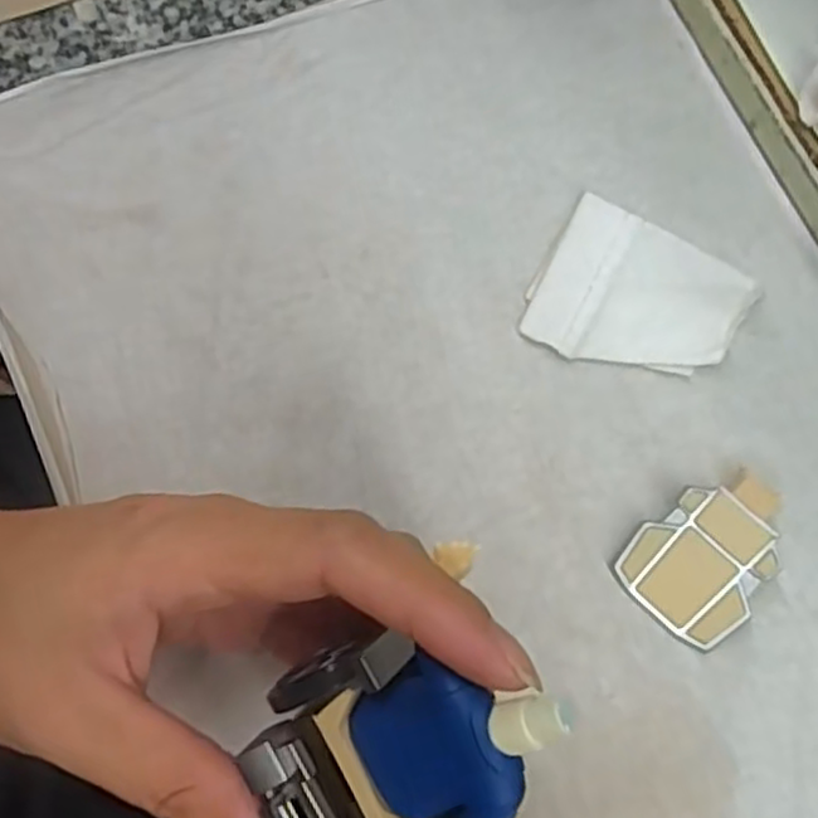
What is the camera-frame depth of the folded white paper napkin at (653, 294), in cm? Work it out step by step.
Edge pixels: (548, 258), (727, 350)
Real span across the view ≈ 5.8 cm
Apparent span = √((727 − 548)² + (350 − 258)²) = 201 px
Focal length ≈ 830 px
Depth = focal length × real span / apparent span = 830 × 5.8 / 201 = 24.0 cm
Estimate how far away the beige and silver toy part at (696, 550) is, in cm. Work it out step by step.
Edge pixels: (769, 487), (652, 617)
Real span across the view ≈ 4.6 cm
Apparent span = √((769 − 652)² + (617 − 487)²) = 175 px
Depth = focal length × real span / apparent span = 830 × 4.6 / 175 = 21.8 cm
